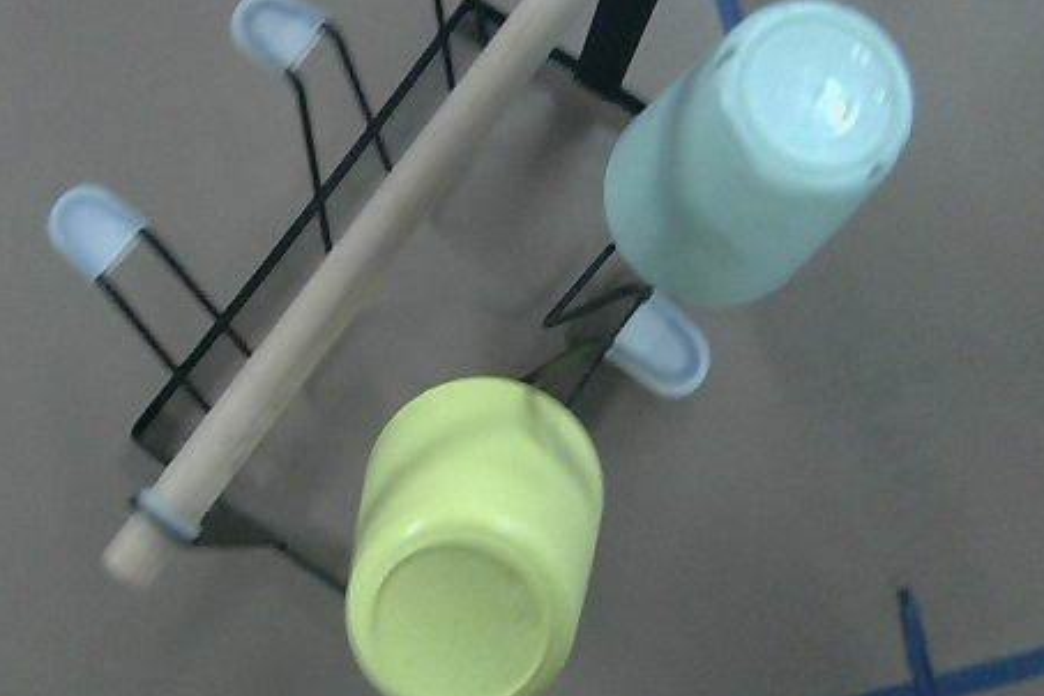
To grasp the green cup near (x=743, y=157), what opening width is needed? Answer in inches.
2.2 in

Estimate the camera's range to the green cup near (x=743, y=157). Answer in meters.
0.262 m

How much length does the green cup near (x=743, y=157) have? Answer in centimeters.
8.8 cm

